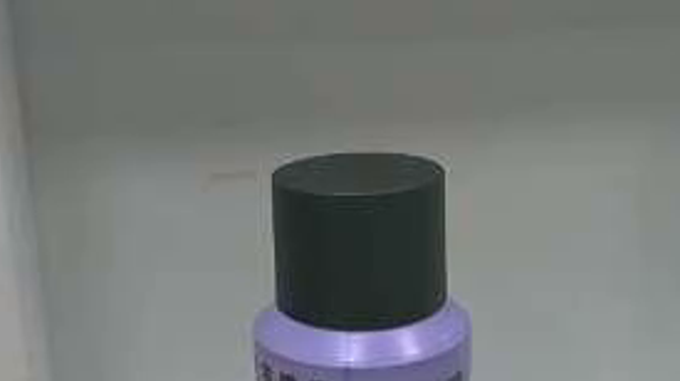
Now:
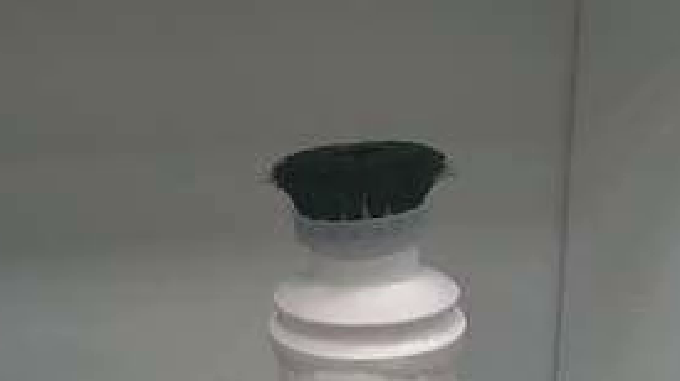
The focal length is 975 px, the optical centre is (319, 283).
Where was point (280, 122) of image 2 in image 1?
[514, 9]
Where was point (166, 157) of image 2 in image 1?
[418, 41]
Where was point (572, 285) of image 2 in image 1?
out of view
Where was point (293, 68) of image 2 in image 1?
out of view
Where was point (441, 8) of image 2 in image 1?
out of view
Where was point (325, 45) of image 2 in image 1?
out of view
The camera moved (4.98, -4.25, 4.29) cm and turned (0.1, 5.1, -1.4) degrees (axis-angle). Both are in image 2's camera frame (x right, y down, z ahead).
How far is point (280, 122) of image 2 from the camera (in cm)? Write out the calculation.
Same point in image 1: (514, 9)
Lens distortion: small
Corrected for the turn = (514, 9) rotated by (-0.1, -5.1, 1.4) degrees = (432, 18)
Disparity in x = 432 − 280 = 152 px
Pixels from centre = 432 − 319 = 113 px
Depth = (focal length × move right − pixels from centre × move ahead) ÷ disparity = (975 × 4.98 − 113 × 4.29) ÷ 152 = (4855.5 − 484.77) ÷ 152 = 4370.73 ÷ 152 = 28.8 cm
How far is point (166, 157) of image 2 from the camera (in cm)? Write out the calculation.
Same point in image 1: (418, 41)
Lens distortion: small
Corrected for the turn = (418, 41) rotated by (-0.1, -5.1, 1.4) degrees = (337, 46)
Disparity in x = 337 − 166 = 171 px
Pixels from centre = 337 − 319 = 18 px
Depth = (focal length × move right − pixels from centre × move ahead) ÷ disparity = (975 × 4.98 − 18 × 4.29) ÷ 171 = (4855.5 − 77.22) ÷ 171 = 4778.28 ÷ 171 = 27.9 cm
